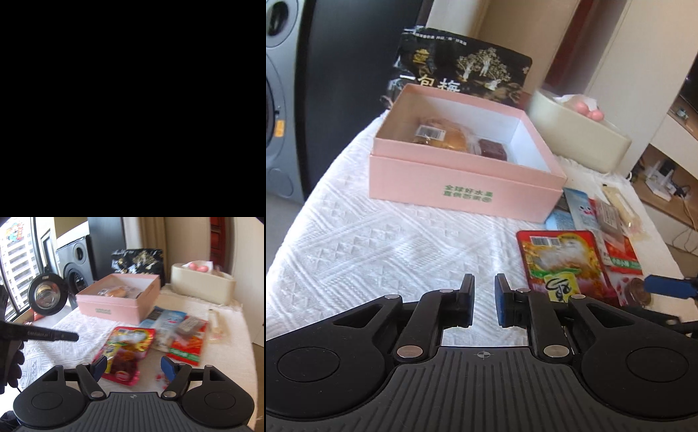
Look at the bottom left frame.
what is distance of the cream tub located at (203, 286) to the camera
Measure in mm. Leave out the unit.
331
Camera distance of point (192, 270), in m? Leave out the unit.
0.321
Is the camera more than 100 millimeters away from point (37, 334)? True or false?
True.
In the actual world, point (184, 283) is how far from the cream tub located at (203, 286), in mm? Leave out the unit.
64
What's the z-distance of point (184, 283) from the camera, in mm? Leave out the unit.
363
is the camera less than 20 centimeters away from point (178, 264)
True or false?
False.
